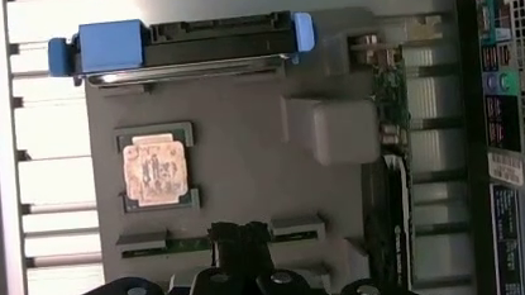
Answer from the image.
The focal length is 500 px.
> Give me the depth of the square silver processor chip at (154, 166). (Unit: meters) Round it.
0.35
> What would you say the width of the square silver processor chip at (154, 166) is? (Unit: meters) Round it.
0.04
